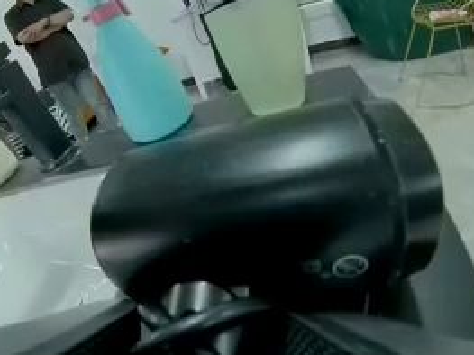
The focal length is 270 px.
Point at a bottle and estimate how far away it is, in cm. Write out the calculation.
Pixel: (128, 81)
Edges: (97, 67), (151, 40)
Size in the image = √((151 - 97)² + (67 - 40)²) = 60 px
Actual size ≈ 5.9 cm
Distance from the camera = focal length × actual size / size in the image = 270 × 5.9 / 60 = 26.6 cm
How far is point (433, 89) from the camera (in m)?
1.346
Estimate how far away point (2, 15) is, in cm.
269.7
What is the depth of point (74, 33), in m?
2.566
